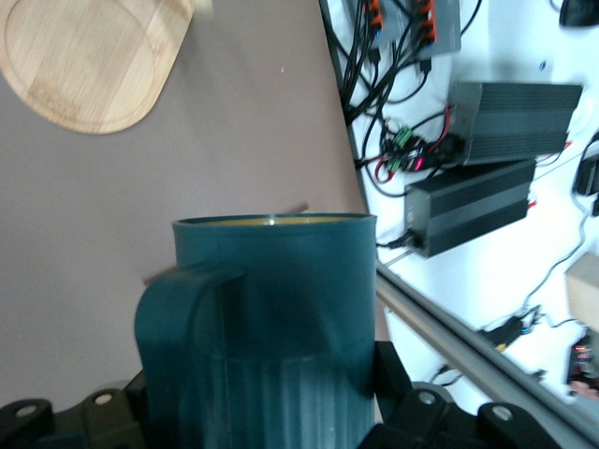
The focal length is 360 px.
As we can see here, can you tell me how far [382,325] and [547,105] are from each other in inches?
18.37

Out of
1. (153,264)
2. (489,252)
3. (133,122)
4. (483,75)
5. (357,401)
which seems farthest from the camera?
(489,252)

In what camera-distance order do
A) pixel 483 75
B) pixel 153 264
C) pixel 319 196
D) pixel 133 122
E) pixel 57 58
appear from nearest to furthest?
pixel 57 58, pixel 133 122, pixel 153 264, pixel 319 196, pixel 483 75

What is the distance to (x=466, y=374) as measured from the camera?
393 millimetres

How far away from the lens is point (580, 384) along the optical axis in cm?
120.5

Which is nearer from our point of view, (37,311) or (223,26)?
(223,26)

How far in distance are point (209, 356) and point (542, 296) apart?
1.063 meters

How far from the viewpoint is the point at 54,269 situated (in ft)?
1.321

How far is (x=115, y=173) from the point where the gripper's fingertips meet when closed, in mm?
324

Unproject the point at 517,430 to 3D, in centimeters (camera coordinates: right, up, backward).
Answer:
(5.6, -5.2, -9.3)

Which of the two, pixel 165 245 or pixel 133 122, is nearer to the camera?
pixel 133 122

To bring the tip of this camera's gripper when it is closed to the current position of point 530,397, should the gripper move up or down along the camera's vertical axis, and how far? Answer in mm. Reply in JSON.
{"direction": "down", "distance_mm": 92}

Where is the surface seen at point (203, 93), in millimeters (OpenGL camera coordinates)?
(-110, 151, -401)

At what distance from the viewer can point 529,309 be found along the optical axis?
0.928m

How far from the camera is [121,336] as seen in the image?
466mm

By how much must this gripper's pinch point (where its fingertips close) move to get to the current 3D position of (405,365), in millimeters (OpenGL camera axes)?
(233, -233, -616)

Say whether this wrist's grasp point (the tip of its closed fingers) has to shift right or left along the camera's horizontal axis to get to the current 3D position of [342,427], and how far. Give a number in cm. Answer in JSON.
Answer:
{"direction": "right", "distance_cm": 2.3}

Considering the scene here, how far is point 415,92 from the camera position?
20.65 inches

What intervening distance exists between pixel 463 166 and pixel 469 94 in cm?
11.9

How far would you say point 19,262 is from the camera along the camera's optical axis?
38.5 centimetres

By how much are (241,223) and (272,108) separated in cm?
35.9

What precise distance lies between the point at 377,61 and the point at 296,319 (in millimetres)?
446

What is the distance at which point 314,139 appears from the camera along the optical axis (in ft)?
1.578

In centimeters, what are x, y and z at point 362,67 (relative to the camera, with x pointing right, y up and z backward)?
(7.7, 20.7, -46.6)

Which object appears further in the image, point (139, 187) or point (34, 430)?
point (139, 187)

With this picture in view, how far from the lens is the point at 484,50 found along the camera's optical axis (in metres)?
0.560

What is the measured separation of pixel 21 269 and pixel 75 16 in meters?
0.263
